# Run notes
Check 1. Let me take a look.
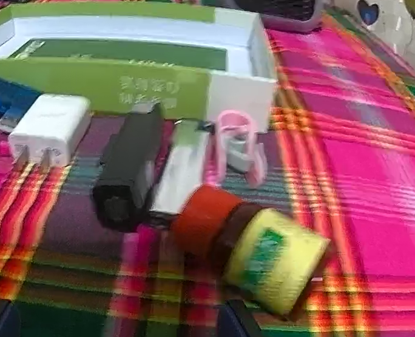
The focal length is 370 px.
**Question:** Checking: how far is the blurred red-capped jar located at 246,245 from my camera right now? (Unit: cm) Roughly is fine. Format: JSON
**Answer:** {"value_cm": 12}

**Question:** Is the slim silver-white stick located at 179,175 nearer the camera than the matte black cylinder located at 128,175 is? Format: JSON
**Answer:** {"value": false}

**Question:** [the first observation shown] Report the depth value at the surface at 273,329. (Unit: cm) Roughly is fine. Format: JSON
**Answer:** {"value_cm": 13}

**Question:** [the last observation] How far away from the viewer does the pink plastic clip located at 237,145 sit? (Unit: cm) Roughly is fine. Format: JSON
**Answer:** {"value_cm": 19}

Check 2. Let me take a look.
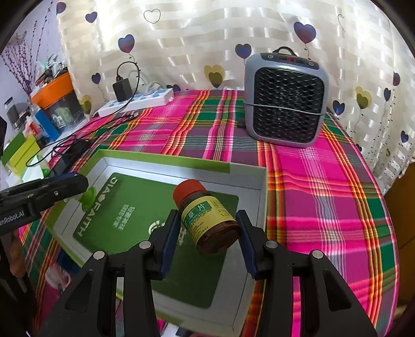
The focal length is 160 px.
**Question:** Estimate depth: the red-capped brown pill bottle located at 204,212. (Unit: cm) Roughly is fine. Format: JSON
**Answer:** {"value_cm": 10}

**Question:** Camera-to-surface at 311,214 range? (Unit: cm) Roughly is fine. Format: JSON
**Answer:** {"value_cm": 14}

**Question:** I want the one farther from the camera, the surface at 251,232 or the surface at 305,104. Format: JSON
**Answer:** {"value": "surface at 305,104"}

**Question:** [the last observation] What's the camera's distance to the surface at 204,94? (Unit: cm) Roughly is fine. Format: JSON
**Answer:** {"value_cm": 40}

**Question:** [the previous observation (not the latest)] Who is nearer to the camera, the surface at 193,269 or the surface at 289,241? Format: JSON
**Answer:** {"value": "surface at 289,241"}

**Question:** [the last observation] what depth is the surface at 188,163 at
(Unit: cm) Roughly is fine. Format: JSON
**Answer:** {"value_cm": 17}

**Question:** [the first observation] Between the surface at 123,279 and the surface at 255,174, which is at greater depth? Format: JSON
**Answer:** {"value": "surface at 255,174"}

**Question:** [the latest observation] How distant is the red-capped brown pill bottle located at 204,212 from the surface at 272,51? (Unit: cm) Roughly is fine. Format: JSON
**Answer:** {"value_cm": 43}

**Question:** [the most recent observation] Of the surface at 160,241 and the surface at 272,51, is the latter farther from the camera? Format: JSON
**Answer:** {"value": true}

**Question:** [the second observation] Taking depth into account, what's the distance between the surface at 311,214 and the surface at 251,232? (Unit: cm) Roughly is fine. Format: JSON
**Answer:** {"value_cm": 10}

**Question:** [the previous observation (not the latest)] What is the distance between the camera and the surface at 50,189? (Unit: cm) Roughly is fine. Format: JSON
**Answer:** {"value_cm": 16}

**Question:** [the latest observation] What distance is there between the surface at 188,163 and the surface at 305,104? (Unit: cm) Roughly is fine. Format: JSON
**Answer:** {"value_cm": 16}

